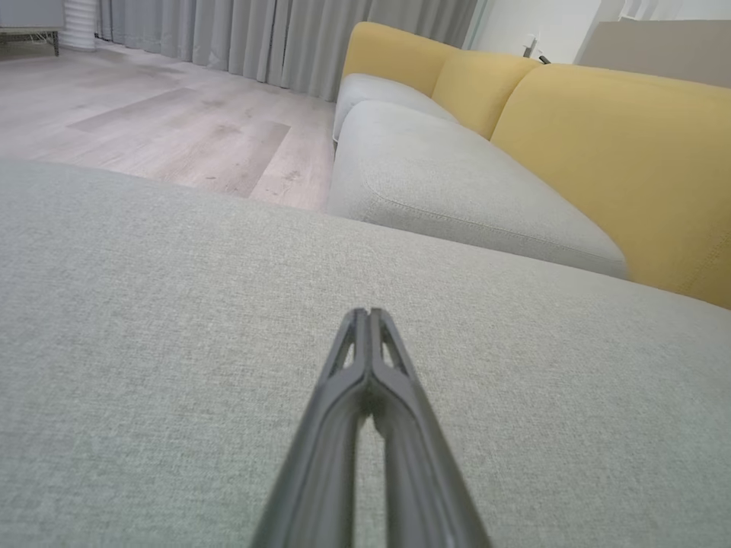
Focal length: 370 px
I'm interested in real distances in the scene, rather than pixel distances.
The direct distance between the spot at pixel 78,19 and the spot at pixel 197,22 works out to 93 centimetres.
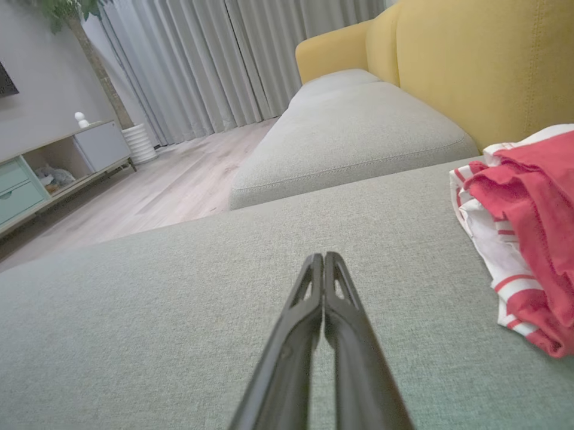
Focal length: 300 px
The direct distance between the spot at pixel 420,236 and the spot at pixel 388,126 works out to 47 centimetres.
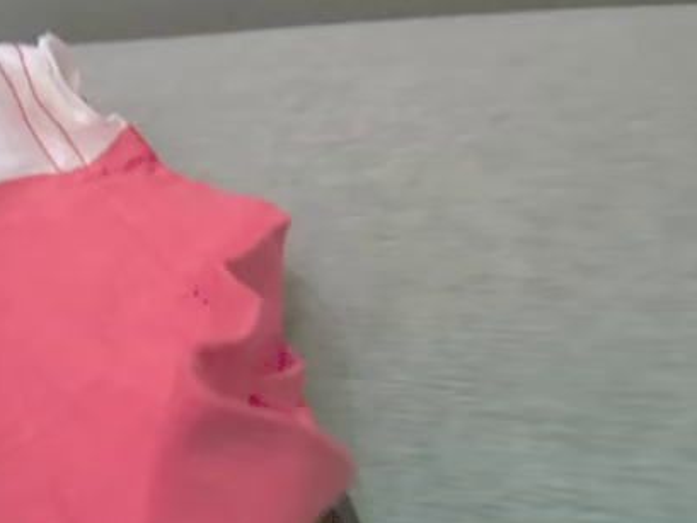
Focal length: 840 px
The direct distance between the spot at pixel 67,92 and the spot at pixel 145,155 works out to 3 centimetres.
